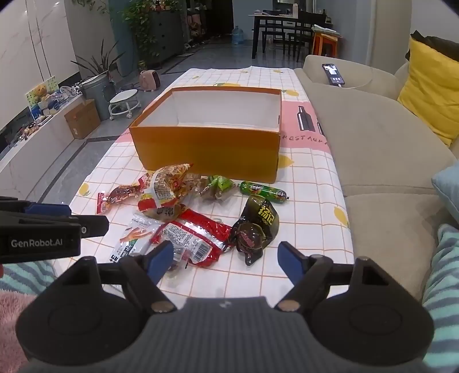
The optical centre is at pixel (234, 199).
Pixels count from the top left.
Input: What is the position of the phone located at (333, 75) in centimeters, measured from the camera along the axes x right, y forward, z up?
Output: (52.3, 84.4, 57.5)
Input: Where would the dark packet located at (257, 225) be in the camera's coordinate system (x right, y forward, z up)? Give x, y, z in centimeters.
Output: (4.6, 31.9, -4.8)
